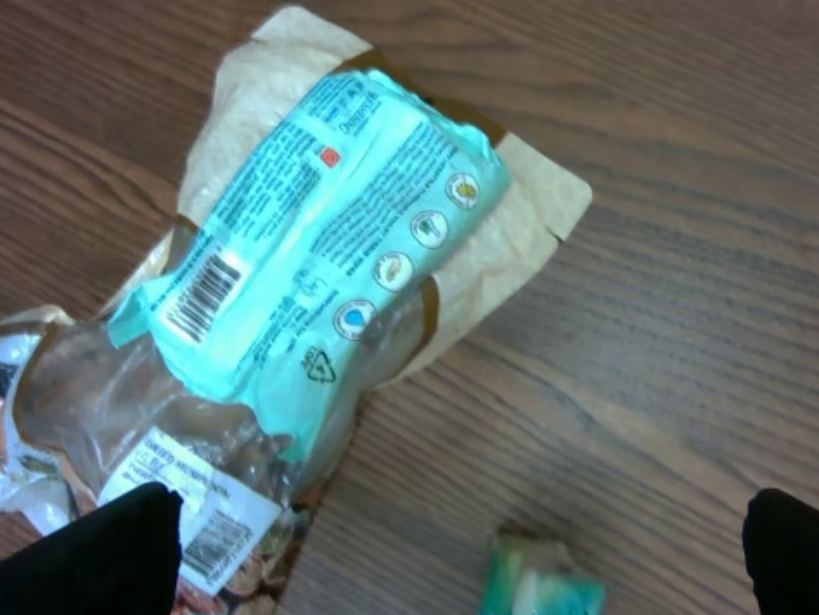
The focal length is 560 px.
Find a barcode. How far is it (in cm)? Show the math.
Location: (201, 297)
Opposite edges: (182, 330), (226, 264)
Apparent size = √((226 - 182)² + (330 - 264)²) = 79 px
Actual size ≈ 2.3 cm
Distance from the camera = focal length · actual size / apparent size = 560 · 2.3 / 79 = 16.3 cm
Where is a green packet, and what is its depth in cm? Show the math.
Location: (364, 191)
Opposite edges: (213, 400), (417, 97)
Apparent size = √((417 - 213)² + (400 - 97)²) = 365 px
Actual size ≈ 12.1 cm
Distance from the camera = focal length · actual size / apparent size = 560 · 12.1 / 365 = 18.6 cm
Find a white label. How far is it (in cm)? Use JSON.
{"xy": [229, 517], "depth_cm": 18.0}
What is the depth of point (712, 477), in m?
0.212
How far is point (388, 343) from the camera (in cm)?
19.3
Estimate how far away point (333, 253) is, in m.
0.171
